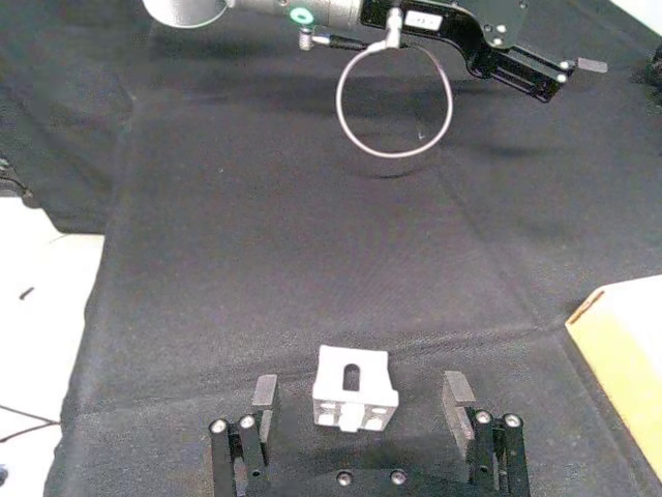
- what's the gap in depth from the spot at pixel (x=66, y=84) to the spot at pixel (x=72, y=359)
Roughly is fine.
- Estimated 21 centimeters.
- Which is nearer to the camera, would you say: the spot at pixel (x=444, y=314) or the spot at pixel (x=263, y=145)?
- The spot at pixel (x=444, y=314) is in front.
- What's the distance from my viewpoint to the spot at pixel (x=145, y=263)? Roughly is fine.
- The depth is 25 centimeters.
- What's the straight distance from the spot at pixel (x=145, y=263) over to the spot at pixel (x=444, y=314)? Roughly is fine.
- Close to 18 centimeters.
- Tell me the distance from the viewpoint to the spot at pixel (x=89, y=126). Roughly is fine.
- 86 centimeters, roughly.
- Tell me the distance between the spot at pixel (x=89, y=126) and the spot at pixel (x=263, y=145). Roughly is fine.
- approx 72 centimeters
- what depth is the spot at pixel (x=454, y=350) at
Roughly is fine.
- Its depth is about 23 centimeters.
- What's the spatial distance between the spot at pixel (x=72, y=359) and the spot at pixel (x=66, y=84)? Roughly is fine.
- Just about 64 centimeters.
